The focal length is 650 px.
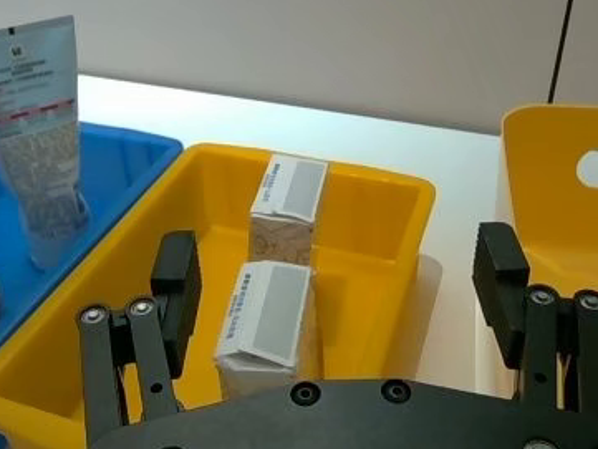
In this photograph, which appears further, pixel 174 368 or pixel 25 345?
pixel 25 345

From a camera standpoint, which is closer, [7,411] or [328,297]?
[7,411]

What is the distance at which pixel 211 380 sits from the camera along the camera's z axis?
385 millimetres

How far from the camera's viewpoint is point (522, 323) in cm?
15.3

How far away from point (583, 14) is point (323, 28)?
0.223 metres

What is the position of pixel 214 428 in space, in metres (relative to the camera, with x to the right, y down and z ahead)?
(-0.015, 0.036, 0.117)

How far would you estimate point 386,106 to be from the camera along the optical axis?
61.6cm

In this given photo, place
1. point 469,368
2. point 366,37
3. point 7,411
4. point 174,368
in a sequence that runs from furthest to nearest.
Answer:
1. point 366,37
2. point 469,368
3. point 7,411
4. point 174,368

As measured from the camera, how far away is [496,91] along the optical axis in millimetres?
574

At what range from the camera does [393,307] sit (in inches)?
13.54

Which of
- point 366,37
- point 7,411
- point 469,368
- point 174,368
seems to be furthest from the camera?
point 366,37

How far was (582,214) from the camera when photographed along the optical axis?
444mm

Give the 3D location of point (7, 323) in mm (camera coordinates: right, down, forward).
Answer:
(-145, 49, 331)

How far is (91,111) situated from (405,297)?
420 millimetres

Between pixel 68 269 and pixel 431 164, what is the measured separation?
318mm

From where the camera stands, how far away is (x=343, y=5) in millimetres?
569

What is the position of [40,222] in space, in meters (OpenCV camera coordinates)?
(-0.167, -0.002, 0.426)

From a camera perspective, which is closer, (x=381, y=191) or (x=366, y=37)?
(x=381, y=191)

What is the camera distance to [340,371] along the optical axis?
38.9cm

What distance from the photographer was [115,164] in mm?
485

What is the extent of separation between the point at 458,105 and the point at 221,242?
26.5 centimetres

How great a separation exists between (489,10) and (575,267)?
0.226 metres
